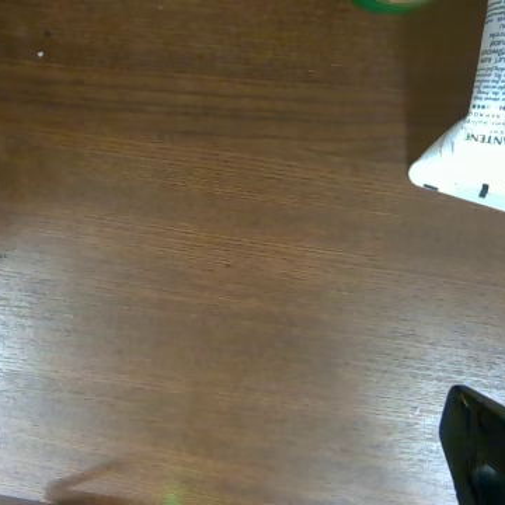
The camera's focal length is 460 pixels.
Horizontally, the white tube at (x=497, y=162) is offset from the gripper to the right.
